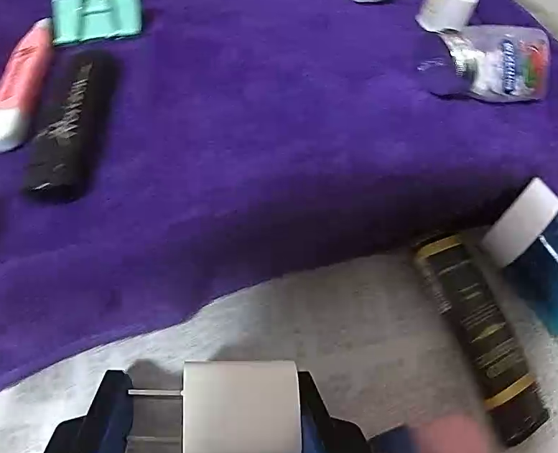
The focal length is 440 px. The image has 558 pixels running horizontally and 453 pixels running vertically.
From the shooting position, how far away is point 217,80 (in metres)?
0.183

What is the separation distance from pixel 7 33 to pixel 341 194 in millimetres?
194

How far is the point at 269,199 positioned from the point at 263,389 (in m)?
0.072

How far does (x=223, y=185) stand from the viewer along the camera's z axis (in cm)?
15.4

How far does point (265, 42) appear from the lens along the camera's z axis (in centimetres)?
20.3

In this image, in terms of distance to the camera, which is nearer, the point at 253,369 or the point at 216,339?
the point at 253,369

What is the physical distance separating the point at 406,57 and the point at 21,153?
191mm

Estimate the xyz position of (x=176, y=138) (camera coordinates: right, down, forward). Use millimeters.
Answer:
(-38, -34, 163)

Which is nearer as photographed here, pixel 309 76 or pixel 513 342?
pixel 513 342

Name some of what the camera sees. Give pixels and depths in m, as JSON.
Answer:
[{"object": "white cap", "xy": [523, 224], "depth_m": 0.132}, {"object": "towel", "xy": [215, 146], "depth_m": 0.163}, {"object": "mint-green binder clip", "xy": [96, 16], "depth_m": 0.185}]

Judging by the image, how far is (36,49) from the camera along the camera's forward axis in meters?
0.170

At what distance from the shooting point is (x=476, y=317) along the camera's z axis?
5.32 inches

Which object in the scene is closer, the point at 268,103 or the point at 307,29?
the point at 268,103

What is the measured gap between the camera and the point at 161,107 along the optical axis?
171 mm

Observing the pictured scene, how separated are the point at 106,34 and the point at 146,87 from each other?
46 millimetres

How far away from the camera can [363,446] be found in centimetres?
8.4

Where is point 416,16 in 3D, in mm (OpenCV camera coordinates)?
(90, -132, 245)

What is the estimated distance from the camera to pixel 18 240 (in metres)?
0.130
